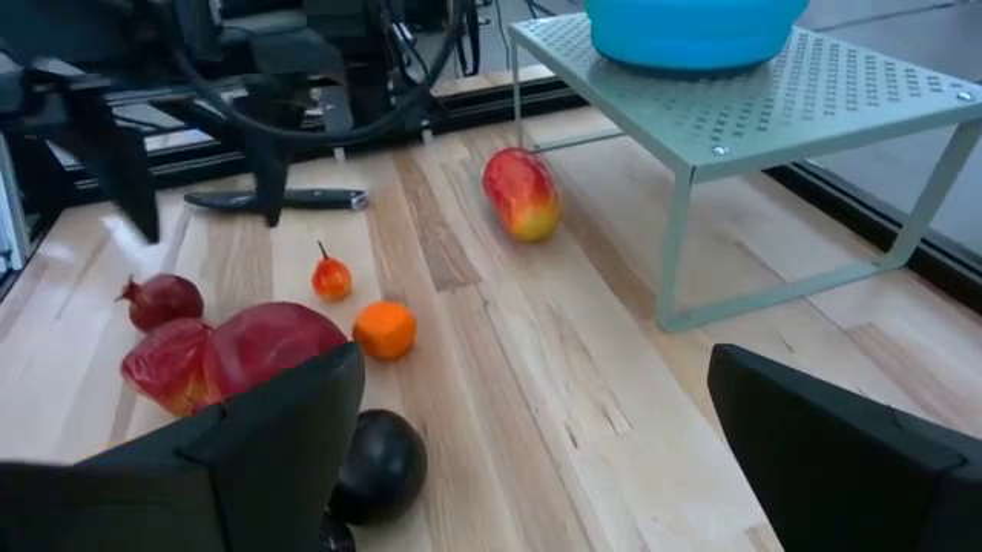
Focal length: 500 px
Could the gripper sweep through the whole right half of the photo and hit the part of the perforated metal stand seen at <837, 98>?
yes
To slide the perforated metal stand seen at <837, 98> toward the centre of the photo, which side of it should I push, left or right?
right
